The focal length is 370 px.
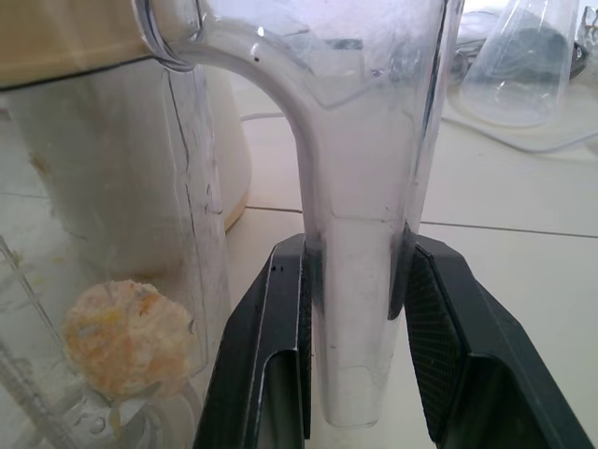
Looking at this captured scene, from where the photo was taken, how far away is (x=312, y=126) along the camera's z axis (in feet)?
0.218

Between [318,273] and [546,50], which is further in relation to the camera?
[546,50]

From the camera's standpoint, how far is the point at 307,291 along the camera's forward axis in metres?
0.075

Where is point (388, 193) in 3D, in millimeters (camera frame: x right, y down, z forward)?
(18, -6, 71)

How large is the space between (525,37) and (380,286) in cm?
40.5

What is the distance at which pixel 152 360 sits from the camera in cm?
9.8

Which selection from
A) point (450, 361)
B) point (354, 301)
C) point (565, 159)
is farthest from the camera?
point (565, 159)

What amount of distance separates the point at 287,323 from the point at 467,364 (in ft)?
0.097

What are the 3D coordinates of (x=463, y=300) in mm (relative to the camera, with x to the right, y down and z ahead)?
(30, 13, 65)

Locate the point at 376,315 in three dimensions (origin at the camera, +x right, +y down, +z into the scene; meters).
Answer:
(0.019, 0.022, 0.087)

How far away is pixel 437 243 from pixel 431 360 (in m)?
0.025

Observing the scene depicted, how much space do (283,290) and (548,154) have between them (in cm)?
34.7

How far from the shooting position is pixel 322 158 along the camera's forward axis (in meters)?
0.068

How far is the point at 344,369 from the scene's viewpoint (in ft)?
0.328

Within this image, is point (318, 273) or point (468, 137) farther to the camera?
point (468, 137)

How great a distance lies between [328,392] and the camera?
4.26 inches

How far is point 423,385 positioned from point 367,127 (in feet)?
0.170

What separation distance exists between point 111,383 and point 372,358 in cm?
7.0

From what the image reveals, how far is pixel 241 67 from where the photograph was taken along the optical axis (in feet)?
0.211

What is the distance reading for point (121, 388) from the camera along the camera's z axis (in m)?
0.099

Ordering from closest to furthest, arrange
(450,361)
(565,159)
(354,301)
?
(450,361)
(354,301)
(565,159)

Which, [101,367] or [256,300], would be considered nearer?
[256,300]

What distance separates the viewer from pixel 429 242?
0.269ft
